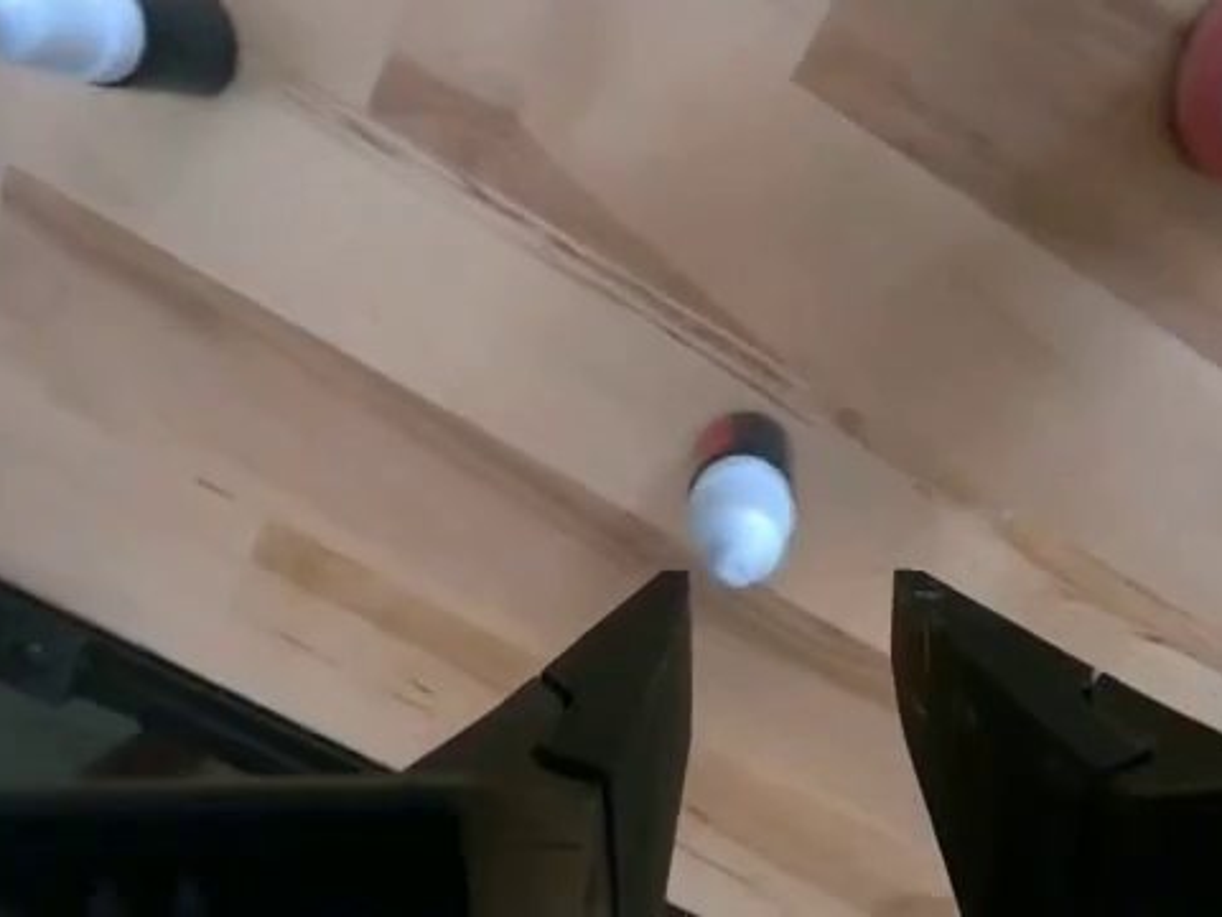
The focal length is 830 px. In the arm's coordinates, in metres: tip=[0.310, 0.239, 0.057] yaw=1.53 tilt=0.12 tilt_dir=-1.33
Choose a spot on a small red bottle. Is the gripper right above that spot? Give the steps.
Small red bottle: at (737, 495)
Going straight down, the gripper lands at: (811, 437)
Gap right in the picture: about -0.011 m
Gap up in the picture: about 0.002 m
Picture right, in the arm's axes = (cos(yaw), sin(yaw)) = (cos(1.53), sin(1.53)) = (0.041, 0.999)
Picture up, in the arm's axes = (-sin(yaw), cos(yaw)) = (-0.999, 0.041)
Move = gap right * picture right + gap up * picture up = -0.011 * (0.041, 0.999) + 0.002 * (-0.999, 0.041) = (-0.002, -0.011) m
New position = tip + move = (0.310, 0.239) + (-0.002, -0.011) = (0.308, 0.228) m
Length of the move = sqrt((-0.002)^2 + (-0.011)^2) = 0.011 m
Lined up (within 0.02 m)? 0.011 < 0.02, so yes
